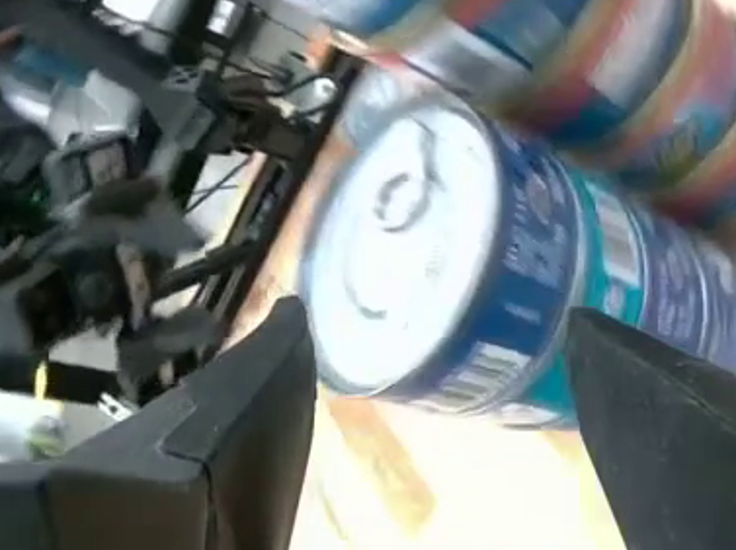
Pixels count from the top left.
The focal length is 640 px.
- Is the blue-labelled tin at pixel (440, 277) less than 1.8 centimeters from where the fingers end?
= nope
